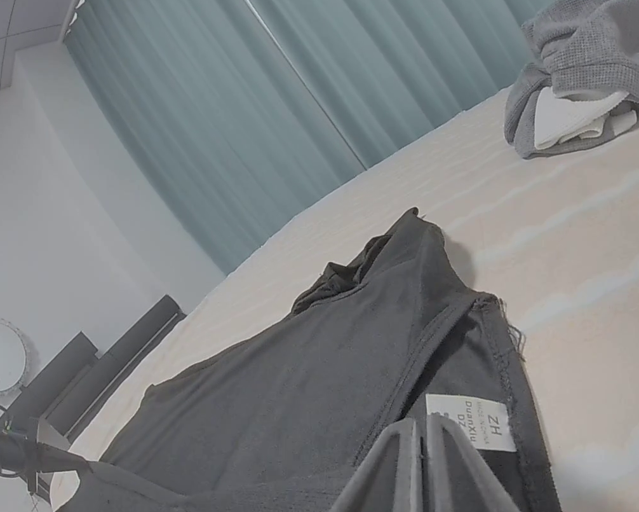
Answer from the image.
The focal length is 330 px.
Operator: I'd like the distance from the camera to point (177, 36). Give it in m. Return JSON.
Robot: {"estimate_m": 1.774}
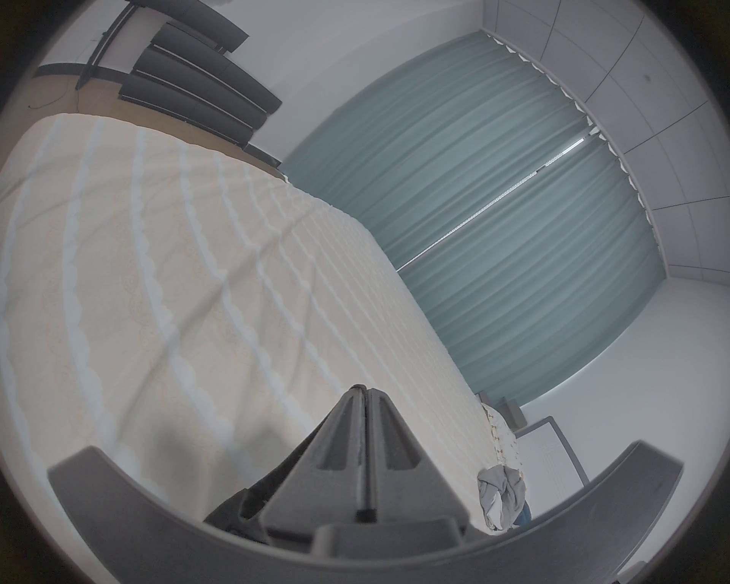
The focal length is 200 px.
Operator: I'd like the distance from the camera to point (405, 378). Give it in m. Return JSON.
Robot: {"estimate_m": 0.454}
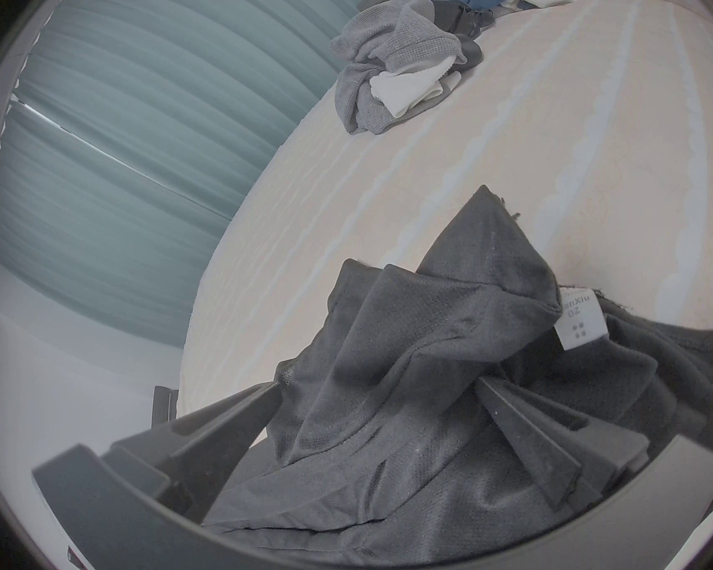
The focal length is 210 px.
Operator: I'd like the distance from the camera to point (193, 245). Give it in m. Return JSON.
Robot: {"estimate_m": 1.369}
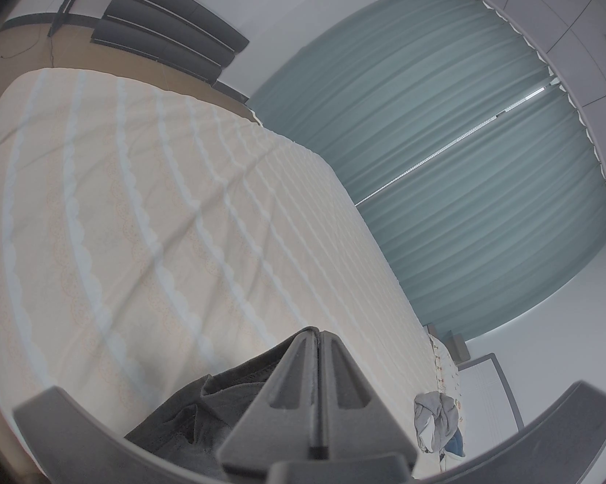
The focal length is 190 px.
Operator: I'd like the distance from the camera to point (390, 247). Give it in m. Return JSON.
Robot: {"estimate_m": 1.503}
